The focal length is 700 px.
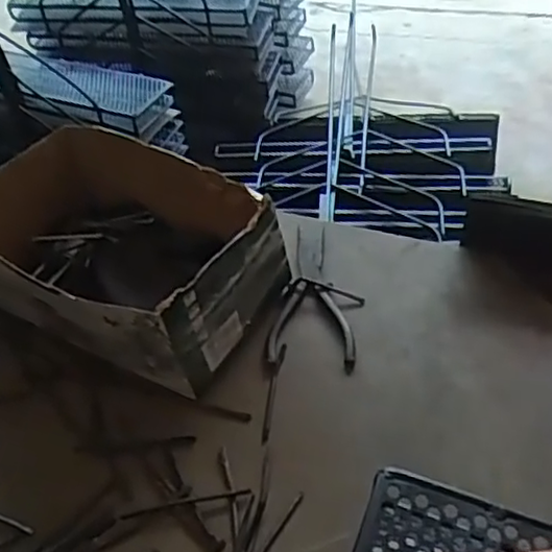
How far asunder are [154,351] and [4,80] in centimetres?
119.0

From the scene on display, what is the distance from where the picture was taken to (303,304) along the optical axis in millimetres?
675

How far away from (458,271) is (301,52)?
5.116ft

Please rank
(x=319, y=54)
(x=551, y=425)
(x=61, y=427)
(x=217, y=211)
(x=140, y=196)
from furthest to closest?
(x=319, y=54) → (x=140, y=196) → (x=217, y=211) → (x=61, y=427) → (x=551, y=425)

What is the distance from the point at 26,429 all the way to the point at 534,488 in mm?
415

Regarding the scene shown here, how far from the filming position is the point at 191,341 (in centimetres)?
57.8

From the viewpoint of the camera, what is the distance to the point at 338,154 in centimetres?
158.6

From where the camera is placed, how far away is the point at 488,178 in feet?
4.888

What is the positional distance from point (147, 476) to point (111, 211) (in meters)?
0.323

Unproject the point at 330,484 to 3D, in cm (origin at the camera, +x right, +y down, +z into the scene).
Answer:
(4.1, 15.7, 53.5)

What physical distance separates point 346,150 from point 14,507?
3.952 feet

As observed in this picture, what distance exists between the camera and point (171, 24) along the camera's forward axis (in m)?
1.763

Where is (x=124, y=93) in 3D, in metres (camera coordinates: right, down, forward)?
(-0.362, -0.437, 1.653)

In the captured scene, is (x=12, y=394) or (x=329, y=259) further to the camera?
(x=329, y=259)

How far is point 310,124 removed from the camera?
1726 mm

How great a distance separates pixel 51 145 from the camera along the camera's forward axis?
2.338 feet

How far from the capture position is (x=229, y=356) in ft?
2.053

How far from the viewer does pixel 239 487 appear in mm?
543

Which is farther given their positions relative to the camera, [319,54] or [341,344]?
[319,54]

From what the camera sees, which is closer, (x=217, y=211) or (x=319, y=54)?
(x=217, y=211)

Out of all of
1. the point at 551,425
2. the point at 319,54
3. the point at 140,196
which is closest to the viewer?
the point at 551,425

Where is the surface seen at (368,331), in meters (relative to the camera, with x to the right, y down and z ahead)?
(0.086, 0.051, 0.643)

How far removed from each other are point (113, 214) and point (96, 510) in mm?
339
